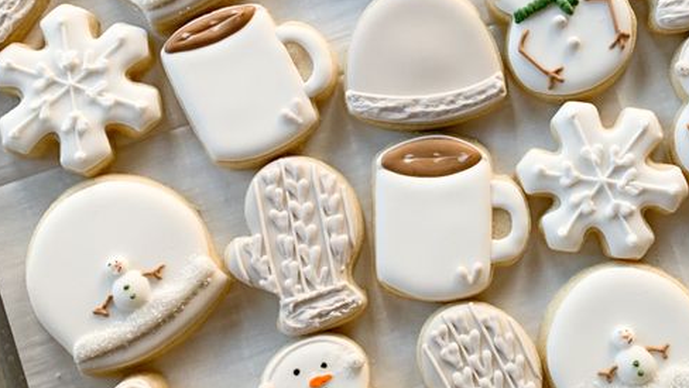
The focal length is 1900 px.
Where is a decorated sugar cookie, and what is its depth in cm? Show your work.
Position in the image: (120, 271)
Endpoints: (50, 333), (192, 209)
Apparent size = √((192 - 50)² + (333 - 209)²) = 189 px
True size ≈ 6.5 cm
Distance from the camera = focal length × true size / apparent size = 1900 × 6.5 / 189 = 65.3 cm
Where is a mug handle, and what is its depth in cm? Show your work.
Position in the image: (516, 217)
Endpoints: (507, 178), (510, 263)
Apparent size = √((510 - 507)² + (263 - 178)²) = 85 px
True size ≈ 3.0 cm
Distance from the camera = focal length × true size / apparent size = 1900 × 3.0 / 85 = 67.1 cm
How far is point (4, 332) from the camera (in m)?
0.661
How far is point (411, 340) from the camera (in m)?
0.670
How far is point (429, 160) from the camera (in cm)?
66.1
